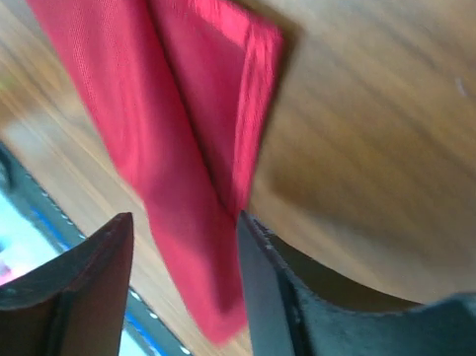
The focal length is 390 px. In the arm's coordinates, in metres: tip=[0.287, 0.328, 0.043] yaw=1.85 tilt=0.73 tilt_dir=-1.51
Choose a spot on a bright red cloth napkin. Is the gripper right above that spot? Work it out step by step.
Bright red cloth napkin: pixel (170, 63)
Where the gripper would land: (230, 180)
Error right in the image ~ -0.033 m
Error up in the image ~ 0.043 m
Image right, in the arm's axes = (cos(yaw), sin(yaw)) = (cos(1.85), sin(1.85)) = (-0.276, 0.961)
Image up, in the arm's axes = (-sin(yaw), cos(yaw)) = (-0.961, -0.276)
Move = error right * image right + error up * image up = -0.033 * (-0.276, 0.961) + 0.043 * (-0.961, -0.276) = (-0.032, -0.044) m
Goal = tip + move = (0.287, 0.328) + (-0.032, -0.044) = (0.255, 0.284) m
Length of the move = sqrt((-0.032)**2 + (-0.044)**2) = 0.054 m
Lined up (within 0.02 m)? 0.054 >= 0.02, so no
